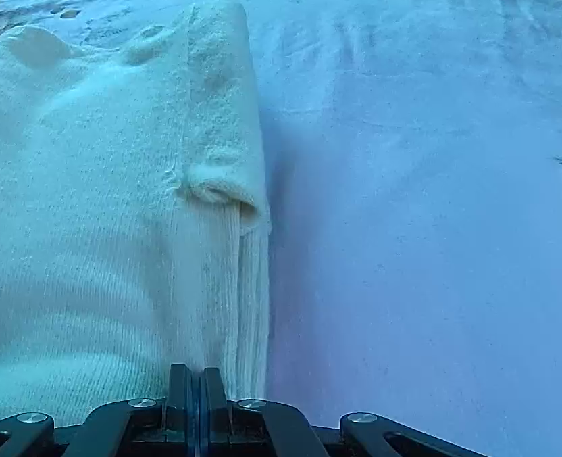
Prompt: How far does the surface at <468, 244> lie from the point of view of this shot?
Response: 8.3 in.

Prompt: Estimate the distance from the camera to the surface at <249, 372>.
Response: 6.0 in.

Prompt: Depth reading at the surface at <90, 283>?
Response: 6.3 in.

